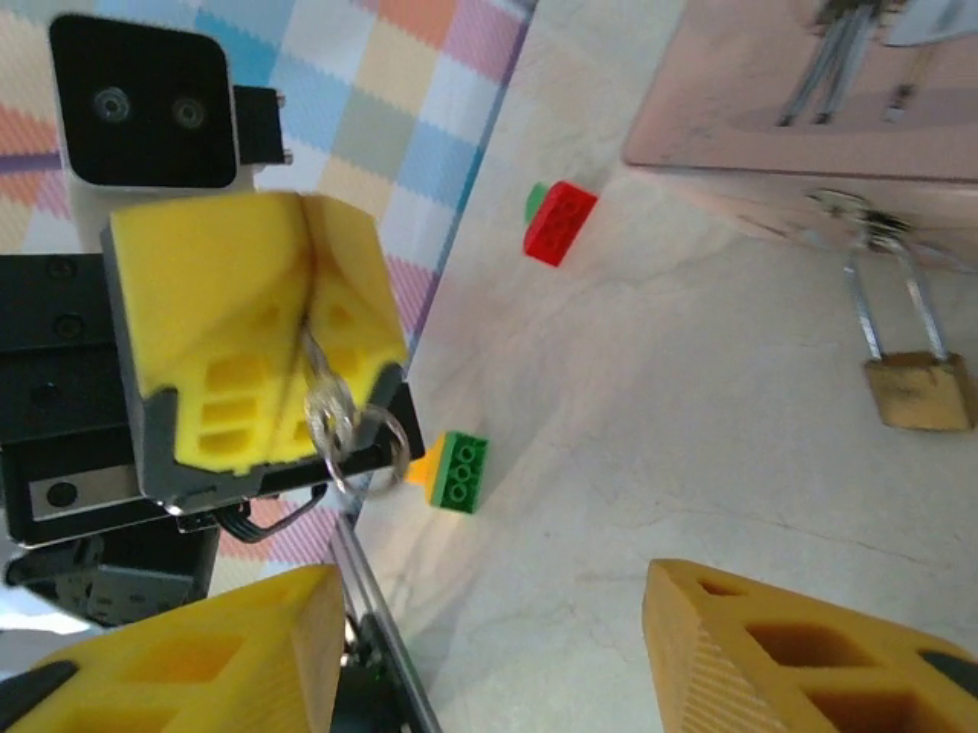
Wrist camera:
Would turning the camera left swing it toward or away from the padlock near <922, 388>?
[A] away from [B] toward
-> A
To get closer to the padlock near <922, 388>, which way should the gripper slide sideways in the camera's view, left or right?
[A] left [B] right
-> B
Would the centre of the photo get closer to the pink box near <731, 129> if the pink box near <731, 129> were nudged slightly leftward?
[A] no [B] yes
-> B
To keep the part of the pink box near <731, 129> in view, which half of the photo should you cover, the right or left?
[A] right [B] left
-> B
